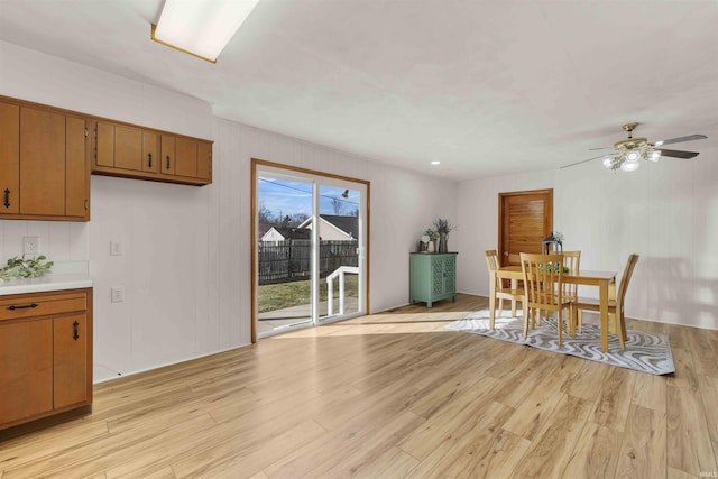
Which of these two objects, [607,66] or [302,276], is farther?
[302,276]

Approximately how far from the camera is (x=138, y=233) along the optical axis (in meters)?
2.94

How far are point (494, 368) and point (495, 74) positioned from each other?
8.29 feet

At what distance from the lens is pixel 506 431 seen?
82.2 inches

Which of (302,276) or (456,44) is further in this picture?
(302,276)

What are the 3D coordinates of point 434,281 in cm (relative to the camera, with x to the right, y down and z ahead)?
(133, 73, 578)

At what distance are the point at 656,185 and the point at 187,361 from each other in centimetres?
647

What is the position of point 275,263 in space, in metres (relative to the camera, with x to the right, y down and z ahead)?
(-1.05, 0.29, 4.13)

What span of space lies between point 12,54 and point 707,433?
514 cm

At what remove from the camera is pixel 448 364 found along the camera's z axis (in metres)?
3.18

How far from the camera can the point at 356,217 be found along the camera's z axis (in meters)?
5.15

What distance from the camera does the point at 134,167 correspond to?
2684 mm

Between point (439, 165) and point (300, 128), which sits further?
point (439, 165)

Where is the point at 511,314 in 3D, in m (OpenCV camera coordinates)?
(2.35, 1.16, 5.10)

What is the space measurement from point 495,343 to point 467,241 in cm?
352

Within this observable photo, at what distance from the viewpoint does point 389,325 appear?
15.0ft

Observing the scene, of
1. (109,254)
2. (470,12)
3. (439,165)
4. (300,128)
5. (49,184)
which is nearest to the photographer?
(470,12)

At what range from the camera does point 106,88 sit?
2.60 m

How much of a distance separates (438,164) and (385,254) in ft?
5.69

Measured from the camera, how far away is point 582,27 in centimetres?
193

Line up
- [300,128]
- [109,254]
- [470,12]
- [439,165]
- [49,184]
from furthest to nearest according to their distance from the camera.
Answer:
[439,165] > [300,128] > [109,254] > [49,184] > [470,12]

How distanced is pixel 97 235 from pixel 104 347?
936 millimetres

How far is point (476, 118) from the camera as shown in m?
3.41
